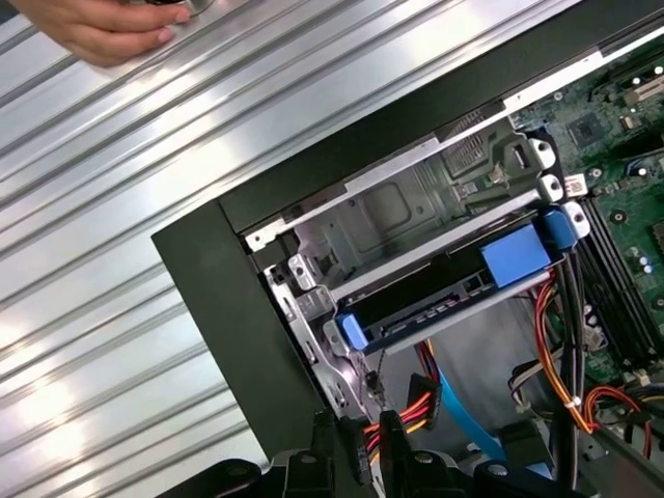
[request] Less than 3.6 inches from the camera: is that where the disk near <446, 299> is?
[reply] No
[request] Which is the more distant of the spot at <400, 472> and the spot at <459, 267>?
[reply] The spot at <459, 267>
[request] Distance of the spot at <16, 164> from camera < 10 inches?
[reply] No
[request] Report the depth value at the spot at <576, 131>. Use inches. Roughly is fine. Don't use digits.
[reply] Twelve inches
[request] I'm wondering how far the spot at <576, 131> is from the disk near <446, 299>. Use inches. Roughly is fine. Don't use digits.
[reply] Eight inches
